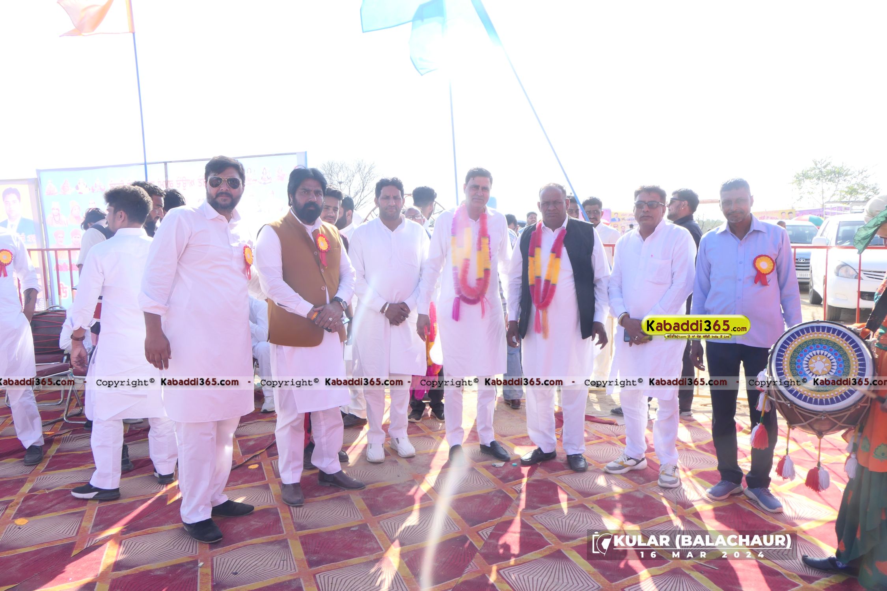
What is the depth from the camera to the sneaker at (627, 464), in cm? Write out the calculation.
Edge pixels: (603, 469), (646, 460)
Real size across the line of sight ≈ 27.0 cm
Size in pixels = √((646 - 603)² + (469 - 460)²) = 44 px
Focal length ≈ 690 px
Depth = focal length × real size / size in pixels = 690 × 27.0 / 44 = 423.4 cm
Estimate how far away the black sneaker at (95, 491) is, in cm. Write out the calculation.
Edge pixels: (71, 490), (120, 495)
Real size across the line of sight ≈ 26.6 cm
Size in pixels = √((120 - 71)² + (495 - 490)²) = 49 px
Depth = focal length × real size / size in pixels = 690 × 26.6 / 49 = 374.6 cm
